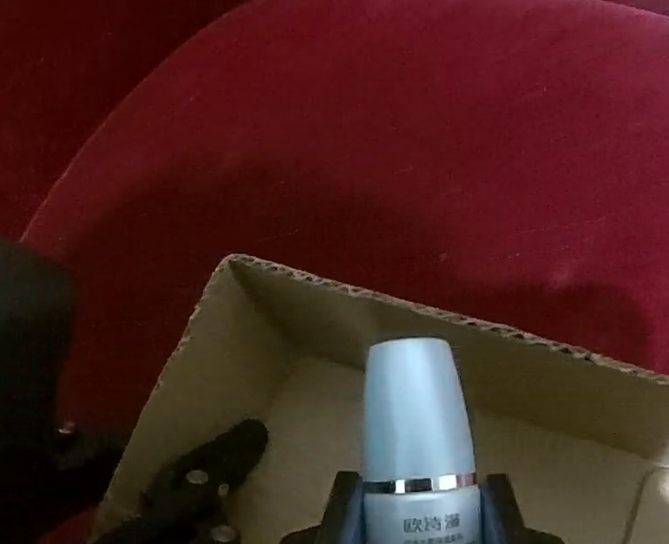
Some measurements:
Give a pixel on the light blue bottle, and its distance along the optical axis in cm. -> (423, 529), 9.5 centimetres
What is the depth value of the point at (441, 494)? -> I'd say 9.7 centimetres.
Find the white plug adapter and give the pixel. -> I can't see the white plug adapter here.
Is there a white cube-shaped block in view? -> no
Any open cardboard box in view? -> yes
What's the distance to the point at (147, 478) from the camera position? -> 15.5 centimetres from the camera.
